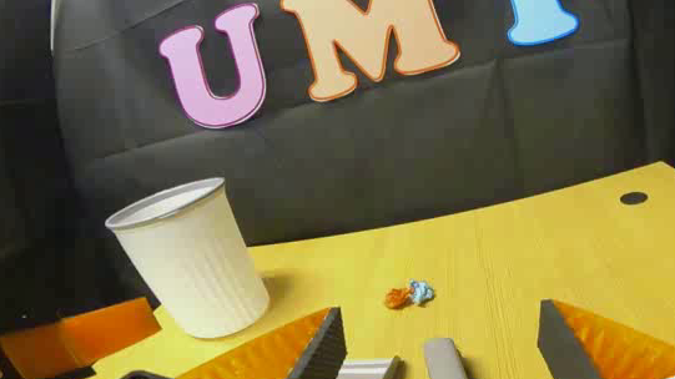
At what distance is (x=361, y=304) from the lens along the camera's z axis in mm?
660

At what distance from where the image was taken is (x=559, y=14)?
2.344 ft

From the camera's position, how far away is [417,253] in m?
0.79

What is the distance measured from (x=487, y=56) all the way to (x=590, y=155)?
0.38 meters

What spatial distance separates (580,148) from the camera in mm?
816

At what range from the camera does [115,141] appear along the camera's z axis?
3.561 feet

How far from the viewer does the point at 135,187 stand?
1.12 meters

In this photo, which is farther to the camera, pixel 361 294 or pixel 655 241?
pixel 361 294

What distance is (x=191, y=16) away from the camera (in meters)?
0.92

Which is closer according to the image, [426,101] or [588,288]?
[588,288]

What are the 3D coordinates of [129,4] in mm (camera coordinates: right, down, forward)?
(-659, -565, 948)

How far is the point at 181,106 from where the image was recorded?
1.00m

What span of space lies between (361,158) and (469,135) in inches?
10.28

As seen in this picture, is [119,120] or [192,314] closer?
[192,314]

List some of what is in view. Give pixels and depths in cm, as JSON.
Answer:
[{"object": "garbage bin", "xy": [192, 276], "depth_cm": 60.7}, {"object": "trash", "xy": [403, 296], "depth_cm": 61.6}, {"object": "desktop", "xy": [659, 266], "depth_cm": 44.1}]

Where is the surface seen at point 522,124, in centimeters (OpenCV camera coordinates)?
(41.7, -16.5, 82.8)

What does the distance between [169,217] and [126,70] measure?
70.4 cm

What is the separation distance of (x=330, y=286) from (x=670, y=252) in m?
0.61
